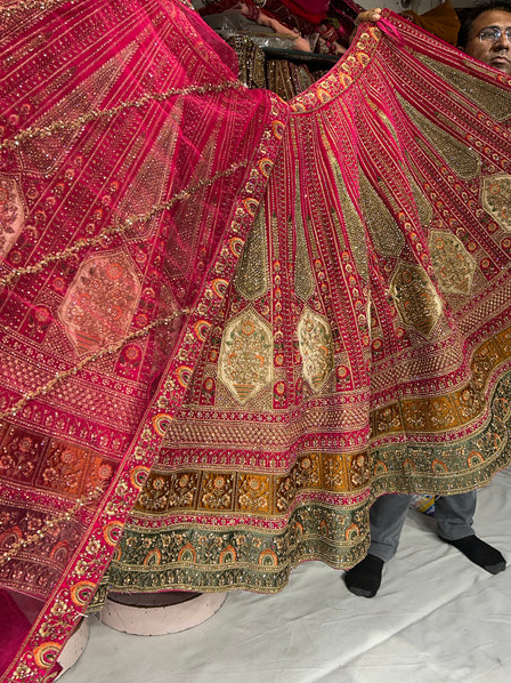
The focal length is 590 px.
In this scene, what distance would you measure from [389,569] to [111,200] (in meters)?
1.18

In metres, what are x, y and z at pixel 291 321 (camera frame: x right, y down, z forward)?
(0.06, -0.03, 1.02)

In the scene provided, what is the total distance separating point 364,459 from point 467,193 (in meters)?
0.61

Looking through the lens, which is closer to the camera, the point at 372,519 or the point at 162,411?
the point at 162,411

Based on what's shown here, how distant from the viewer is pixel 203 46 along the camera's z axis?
0.93 metres

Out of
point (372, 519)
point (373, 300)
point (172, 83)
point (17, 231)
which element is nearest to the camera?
point (17, 231)

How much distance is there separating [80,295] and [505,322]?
0.89m

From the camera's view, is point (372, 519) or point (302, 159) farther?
point (372, 519)

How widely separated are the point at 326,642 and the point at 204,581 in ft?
1.49

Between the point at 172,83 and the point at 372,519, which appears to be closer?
the point at 172,83

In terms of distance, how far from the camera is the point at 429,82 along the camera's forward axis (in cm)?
125

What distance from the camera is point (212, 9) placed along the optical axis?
1542mm

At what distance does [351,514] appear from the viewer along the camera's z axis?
105cm

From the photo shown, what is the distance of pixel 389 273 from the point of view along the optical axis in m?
1.17

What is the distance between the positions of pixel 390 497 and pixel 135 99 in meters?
1.08

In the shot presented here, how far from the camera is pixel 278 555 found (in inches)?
38.6

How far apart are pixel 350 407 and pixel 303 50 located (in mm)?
1060

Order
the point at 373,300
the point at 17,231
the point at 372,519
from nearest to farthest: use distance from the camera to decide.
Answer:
the point at 17,231, the point at 373,300, the point at 372,519

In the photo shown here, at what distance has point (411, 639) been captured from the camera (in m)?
1.29

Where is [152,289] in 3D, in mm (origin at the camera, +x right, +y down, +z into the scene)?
(-152, -76, 862)

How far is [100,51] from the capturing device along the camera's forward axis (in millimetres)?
806

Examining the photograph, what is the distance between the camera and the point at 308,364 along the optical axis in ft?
3.40

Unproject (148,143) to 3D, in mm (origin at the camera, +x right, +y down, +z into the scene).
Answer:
(-160, -296, 871)
